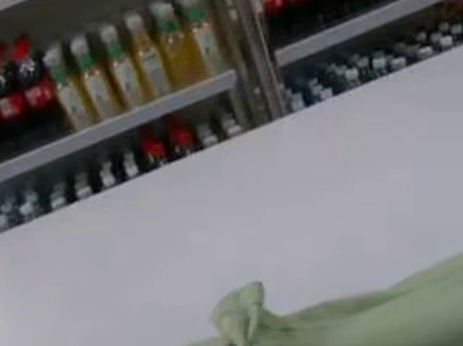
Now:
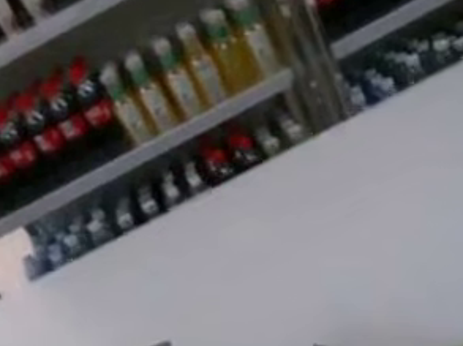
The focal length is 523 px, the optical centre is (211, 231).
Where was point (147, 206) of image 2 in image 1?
[82, 192]
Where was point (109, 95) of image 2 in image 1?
[51, 77]
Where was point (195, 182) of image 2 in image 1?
[132, 172]
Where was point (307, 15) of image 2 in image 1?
[254, 20]
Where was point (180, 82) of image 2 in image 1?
[125, 72]
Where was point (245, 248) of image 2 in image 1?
[162, 236]
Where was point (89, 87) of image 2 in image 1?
[31, 67]
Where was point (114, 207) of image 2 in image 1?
[49, 192]
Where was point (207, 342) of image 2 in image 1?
[113, 322]
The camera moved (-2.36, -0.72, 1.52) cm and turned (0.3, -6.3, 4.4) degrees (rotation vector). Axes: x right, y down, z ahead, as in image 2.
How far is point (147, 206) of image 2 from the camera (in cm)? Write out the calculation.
Match in image 1: (82, 192)
Lens distortion: small
Without the rotation = (82, 192) rotated by (-0.3, 6.3, -4.4) degrees = (139, 203)
Shift in x = 139 - 147 = -8 px, too small to triangulate
Estimated depth ≈ 137.8 cm
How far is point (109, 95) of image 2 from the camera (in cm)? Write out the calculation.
Match in image 1: (51, 77)
Lens distortion: small
Without the rotation = (51, 77) rotated by (-0.3, 6.3, -4.4) degrees = (101, 94)
Shift in x = 101 - 109 = -8 px, too small to triangulate
Estimated depth ≈ 127.2 cm
